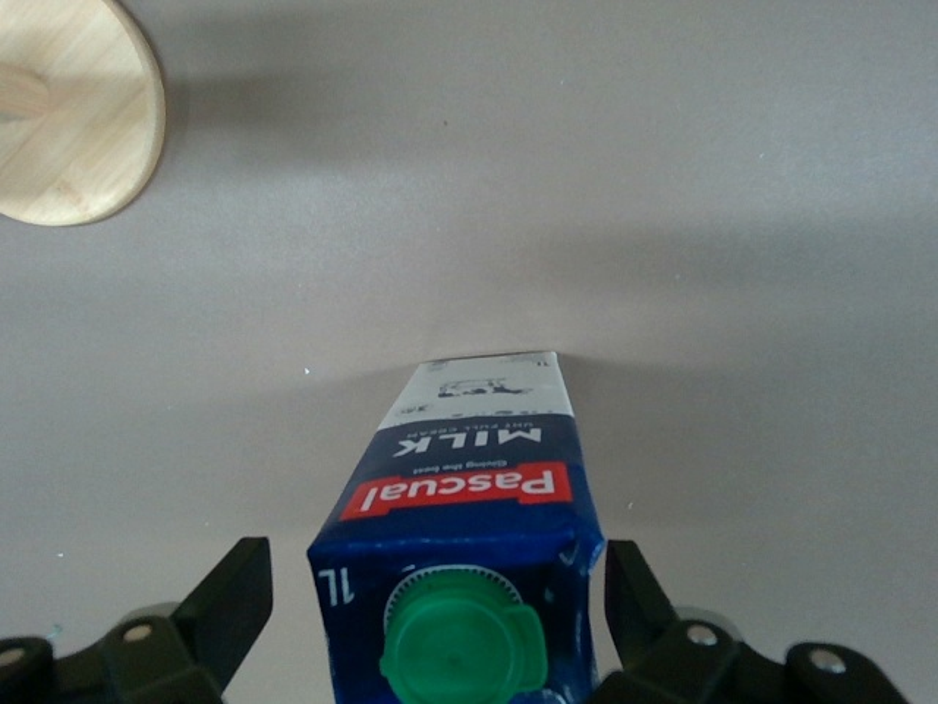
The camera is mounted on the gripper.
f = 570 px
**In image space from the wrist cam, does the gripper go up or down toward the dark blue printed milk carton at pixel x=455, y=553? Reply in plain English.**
Needs to go up.

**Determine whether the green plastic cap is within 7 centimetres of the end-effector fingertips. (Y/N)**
Y.

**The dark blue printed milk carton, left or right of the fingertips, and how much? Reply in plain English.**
That's 0.6 centimetres right.

